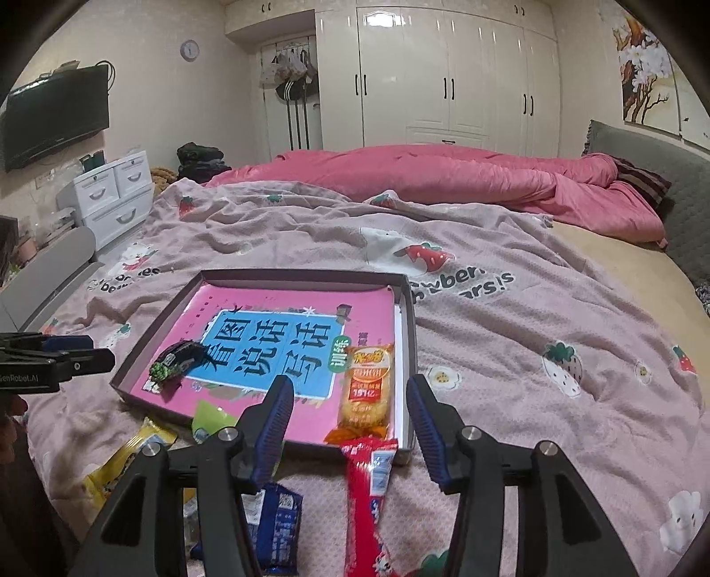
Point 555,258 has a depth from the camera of 372 mm.
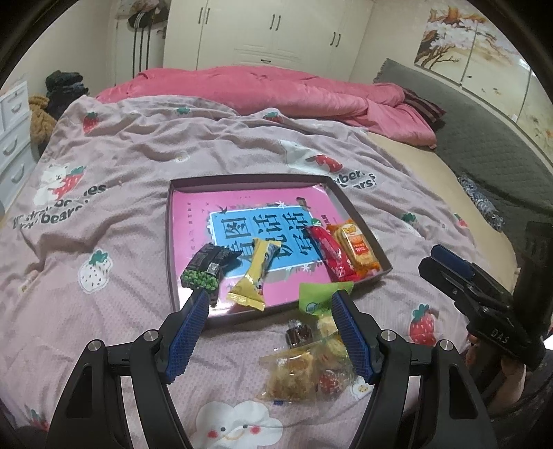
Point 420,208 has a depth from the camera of 430 mm.
